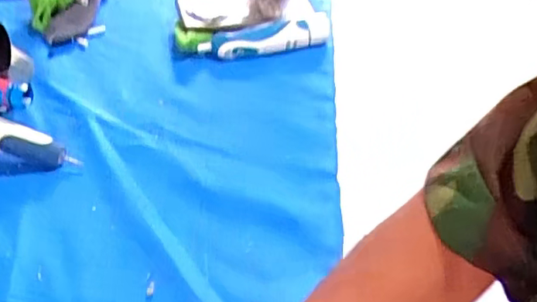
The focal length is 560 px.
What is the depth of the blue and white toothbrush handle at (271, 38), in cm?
64.8
